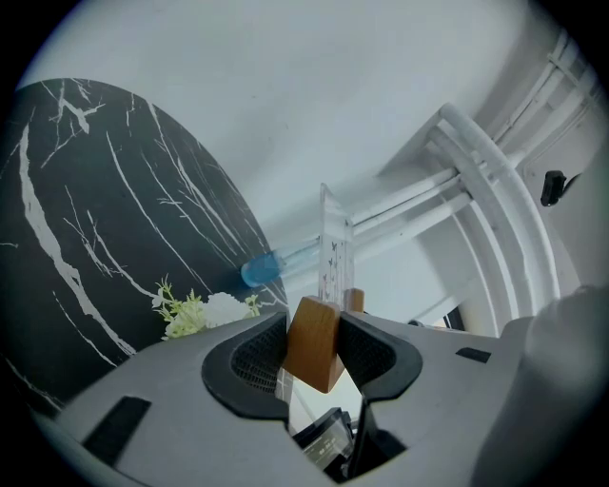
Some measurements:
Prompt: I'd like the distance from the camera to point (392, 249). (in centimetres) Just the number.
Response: 86.8

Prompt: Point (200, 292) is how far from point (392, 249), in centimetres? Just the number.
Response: 99.8

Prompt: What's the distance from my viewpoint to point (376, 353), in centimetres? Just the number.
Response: 6.4

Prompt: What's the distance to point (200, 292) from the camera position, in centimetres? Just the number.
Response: 20.2

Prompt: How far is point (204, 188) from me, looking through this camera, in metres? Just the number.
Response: 0.323

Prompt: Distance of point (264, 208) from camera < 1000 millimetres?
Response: yes

